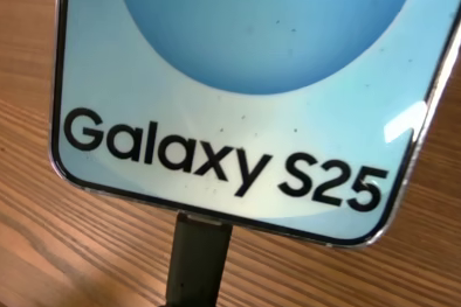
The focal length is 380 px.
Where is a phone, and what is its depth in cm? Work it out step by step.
Position in the image: (249, 83)
Endpoints: (53, 110), (433, 110)
Apparent size = 433 - 53 = 380 px
Physical size ~ 6.7 cm
Depth = focal length * physical size / apparent size = 380 * 6.7 / 380 = 6.7 cm
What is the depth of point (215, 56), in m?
0.066
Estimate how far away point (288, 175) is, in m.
0.069
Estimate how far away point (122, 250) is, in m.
0.331
